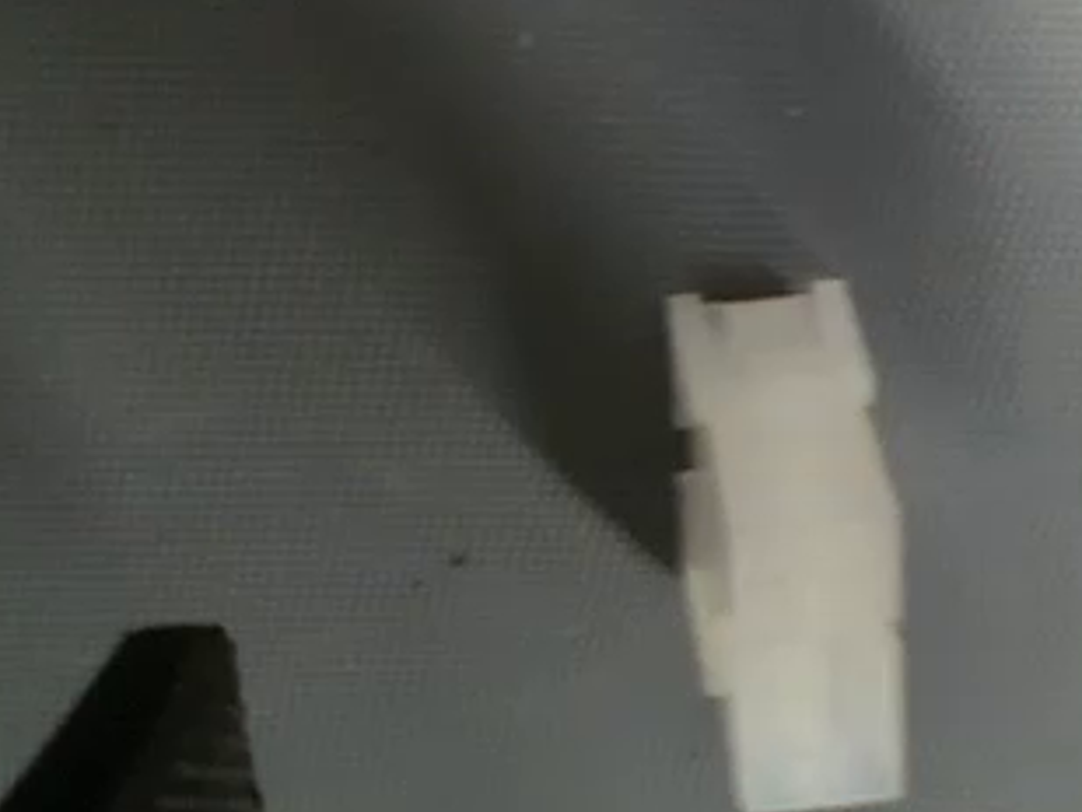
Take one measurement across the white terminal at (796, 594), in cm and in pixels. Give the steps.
Real size ~ 3.1 cm
Edges: (767, 297), (817, 806)
Apparent size = sqrt((817 - 767)**2 + (806 - 297)**2) = 511 px
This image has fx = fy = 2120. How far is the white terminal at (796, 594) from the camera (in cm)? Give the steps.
Distance from the camera = focal length * real size / apparent size = 2120 * 3.1 / 511 = 12.9 cm
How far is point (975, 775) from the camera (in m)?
0.146
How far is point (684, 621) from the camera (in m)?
0.151
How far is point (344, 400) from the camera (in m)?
0.141
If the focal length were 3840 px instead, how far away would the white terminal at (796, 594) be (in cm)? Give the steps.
Distance from the camera = focal length * real size / apparent size = 3840 * 3.1 / 511 = 23.3 cm
